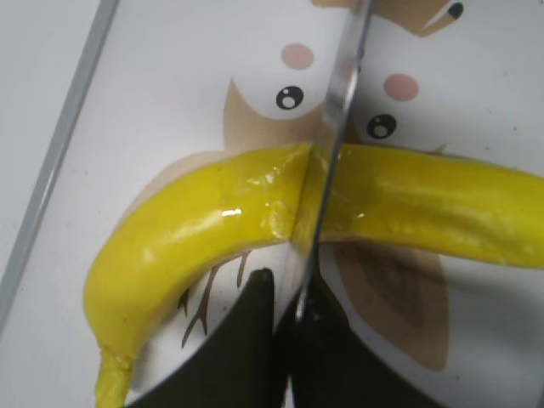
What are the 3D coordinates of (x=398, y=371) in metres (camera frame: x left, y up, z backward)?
(-0.042, -0.060, -0.141)

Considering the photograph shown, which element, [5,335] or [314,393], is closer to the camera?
[314,393]

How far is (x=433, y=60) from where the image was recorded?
0.461 ft

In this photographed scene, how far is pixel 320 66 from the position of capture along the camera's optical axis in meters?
0.144

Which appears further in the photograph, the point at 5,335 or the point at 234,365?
the point at 5,335

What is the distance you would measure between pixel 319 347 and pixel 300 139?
7.9 cm

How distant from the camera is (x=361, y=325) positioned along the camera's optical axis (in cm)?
14.3

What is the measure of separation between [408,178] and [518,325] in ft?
0.215

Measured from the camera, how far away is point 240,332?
8.4 cm

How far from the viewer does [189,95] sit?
0.148 m

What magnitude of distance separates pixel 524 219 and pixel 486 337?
0.047 metres

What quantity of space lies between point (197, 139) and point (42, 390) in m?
0.110

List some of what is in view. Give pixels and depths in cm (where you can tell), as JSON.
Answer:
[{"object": "blade", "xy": [339, 102]}, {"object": "banana", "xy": [196, 230], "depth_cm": 12.2}]

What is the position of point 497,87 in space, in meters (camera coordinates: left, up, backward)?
(-0.073, 0.034, -0.138)

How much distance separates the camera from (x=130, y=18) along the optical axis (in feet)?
0.492

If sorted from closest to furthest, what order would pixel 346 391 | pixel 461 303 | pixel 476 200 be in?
pixel 346 391 < pixel 476 200 < pixel 461 303

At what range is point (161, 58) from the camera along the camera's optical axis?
0.488 feet

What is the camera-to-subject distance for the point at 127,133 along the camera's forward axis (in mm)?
151
